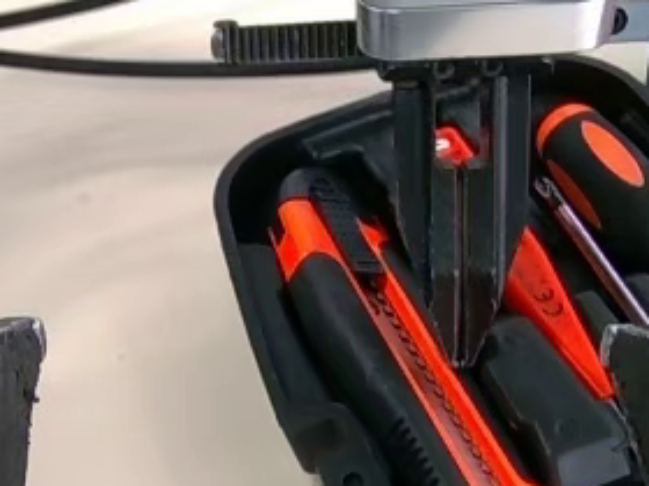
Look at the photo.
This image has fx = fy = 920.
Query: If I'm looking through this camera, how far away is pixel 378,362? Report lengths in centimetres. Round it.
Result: approx. 23cm
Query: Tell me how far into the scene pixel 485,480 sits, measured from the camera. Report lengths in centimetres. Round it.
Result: approx. 21cm
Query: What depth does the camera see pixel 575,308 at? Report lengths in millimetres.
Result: approx. 247mm
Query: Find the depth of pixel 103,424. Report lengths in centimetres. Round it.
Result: approx. 25cm
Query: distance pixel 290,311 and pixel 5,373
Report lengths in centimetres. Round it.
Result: approx. 16cm
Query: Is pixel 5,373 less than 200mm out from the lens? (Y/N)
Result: Y
